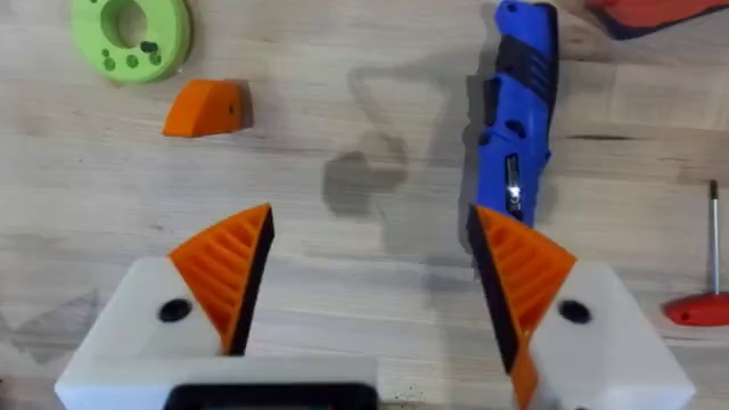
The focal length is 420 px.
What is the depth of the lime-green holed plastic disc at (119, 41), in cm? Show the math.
True size ≈ 8.8 cm
Endpoints: (75, 41), (189, 41)
Size in the image = 189 - 75 = 114 px
Depth = focal length × true size / size in the image = 420 × 8.8 / 114 = 32.4 cm
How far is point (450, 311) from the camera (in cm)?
38.1
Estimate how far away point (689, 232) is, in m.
0.355
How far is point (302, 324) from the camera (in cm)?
39.2
